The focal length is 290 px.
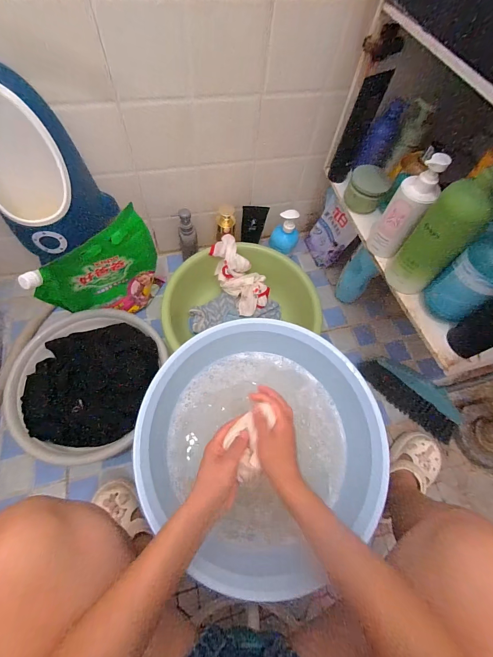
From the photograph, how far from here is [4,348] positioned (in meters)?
0.792

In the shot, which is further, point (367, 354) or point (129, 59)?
point (367, 354)

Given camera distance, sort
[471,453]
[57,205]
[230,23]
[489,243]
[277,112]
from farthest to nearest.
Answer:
[471,453]
[277,112]
[57,205]
[230,23]
[489,243]

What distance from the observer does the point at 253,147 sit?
708mm

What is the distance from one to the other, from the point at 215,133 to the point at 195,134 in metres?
0.047

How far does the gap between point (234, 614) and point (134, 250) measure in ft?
2.699

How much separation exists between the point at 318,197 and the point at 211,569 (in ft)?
3.120

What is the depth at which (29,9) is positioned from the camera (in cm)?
41.5

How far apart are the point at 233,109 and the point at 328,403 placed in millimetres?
671

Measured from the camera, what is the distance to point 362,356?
2.838 feet

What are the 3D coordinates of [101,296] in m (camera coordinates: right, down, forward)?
(-0.384, -0.087, 0.741)

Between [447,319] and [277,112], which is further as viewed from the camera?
[277,112]

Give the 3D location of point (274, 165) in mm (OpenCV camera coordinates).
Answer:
(78, -458, 781)

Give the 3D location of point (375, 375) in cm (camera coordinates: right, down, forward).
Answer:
(36.7, 13.2, 83.2)

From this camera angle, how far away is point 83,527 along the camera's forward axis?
0.338 meters

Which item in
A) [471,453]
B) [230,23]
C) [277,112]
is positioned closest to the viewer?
[230,23]

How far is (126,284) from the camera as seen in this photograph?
0.748 metres

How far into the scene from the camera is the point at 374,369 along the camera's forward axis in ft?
2.721

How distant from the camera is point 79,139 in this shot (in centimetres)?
59.0

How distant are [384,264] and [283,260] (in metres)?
0.303

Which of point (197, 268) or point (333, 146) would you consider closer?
point (333, 146)

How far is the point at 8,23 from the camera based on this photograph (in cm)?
41.8

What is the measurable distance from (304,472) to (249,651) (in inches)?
9.15
